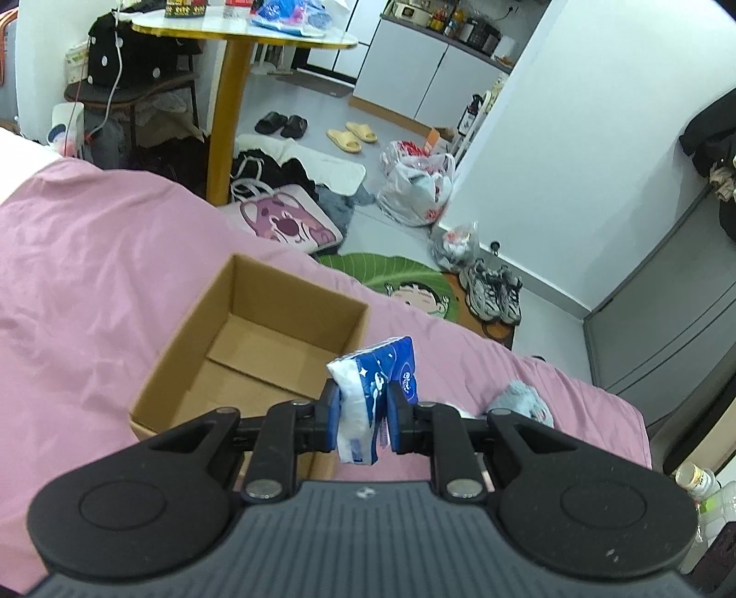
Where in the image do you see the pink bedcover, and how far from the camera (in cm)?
(93, 257), 34.0 cm

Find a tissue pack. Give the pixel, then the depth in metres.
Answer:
(375,390), 0.135 metres

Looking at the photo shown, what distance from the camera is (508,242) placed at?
4.295 ft

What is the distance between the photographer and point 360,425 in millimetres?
129

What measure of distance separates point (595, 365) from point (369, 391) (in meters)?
1.510

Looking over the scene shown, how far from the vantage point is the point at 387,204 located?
1341 millimetres

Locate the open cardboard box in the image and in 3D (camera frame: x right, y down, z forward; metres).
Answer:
(257, 340), at (-0.116, 0.036, 0.359)

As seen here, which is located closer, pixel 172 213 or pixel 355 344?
pixel 355 344

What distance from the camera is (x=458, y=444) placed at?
0.079 metres

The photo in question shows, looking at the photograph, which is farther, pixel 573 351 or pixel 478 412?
pixel 573 351

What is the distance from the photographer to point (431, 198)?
4.018 ft

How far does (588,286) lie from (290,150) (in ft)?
4.880

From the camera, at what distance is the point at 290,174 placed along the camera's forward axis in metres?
1.185

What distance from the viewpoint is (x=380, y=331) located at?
42.2 cm

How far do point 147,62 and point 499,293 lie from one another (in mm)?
1459

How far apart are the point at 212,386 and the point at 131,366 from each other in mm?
92

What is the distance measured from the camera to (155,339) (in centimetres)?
31.9

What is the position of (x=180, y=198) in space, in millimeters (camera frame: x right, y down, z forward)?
(-275, -163, 441)

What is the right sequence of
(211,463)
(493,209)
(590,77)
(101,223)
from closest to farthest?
(211,463), (101,223), (590,77), (493,209)

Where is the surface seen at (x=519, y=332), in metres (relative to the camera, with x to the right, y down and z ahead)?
(0.594, 0.096, 1.221)
